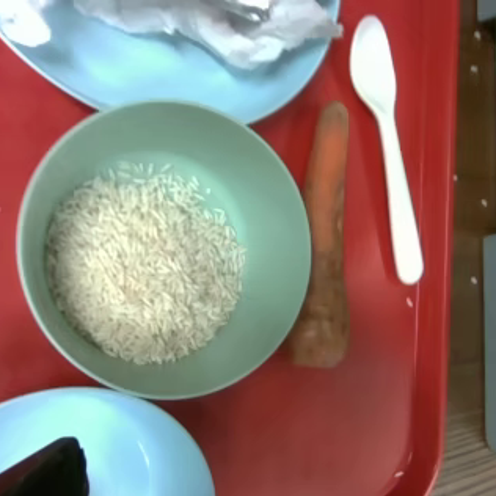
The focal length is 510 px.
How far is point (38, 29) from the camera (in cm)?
19.7
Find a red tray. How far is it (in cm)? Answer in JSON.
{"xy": [319, 440], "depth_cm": 30.2}
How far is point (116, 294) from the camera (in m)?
0.218
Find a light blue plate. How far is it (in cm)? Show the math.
Position in the image: (116, 68)
Edges: (8, 43), (302, 88)
Size in the image = √((302 - 8)² + (88 - 43)²) = 297 px
Actual size ≈ 13.0 cm
Distance from the camera = focal length × actual size / size in the image = 510 × 13.0 / 297 = 22.3 cm
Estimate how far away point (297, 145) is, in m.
0.283
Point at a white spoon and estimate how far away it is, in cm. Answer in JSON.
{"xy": [371, 63], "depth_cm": 29.6}
